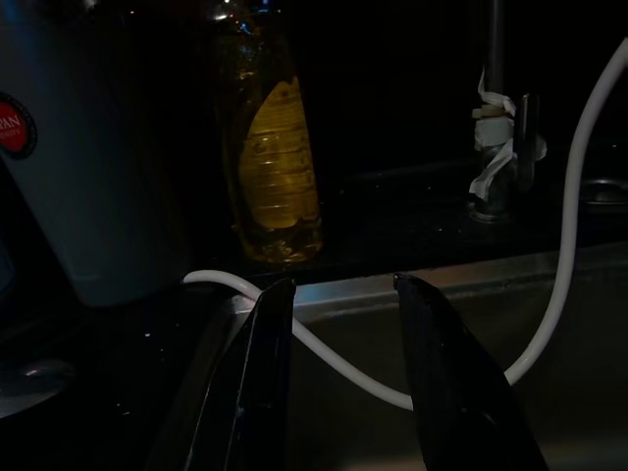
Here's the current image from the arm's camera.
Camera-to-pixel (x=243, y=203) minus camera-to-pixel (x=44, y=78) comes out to ten centimetres.
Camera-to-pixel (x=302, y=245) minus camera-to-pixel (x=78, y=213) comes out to seven centimetres.
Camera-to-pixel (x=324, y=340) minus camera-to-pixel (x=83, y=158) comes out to five centimetres.
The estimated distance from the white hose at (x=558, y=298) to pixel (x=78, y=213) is thirty-eight centimetres.
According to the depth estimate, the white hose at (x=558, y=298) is thirty-one centimetres from the camera.
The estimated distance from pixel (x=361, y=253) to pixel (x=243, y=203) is twelve centimetres.
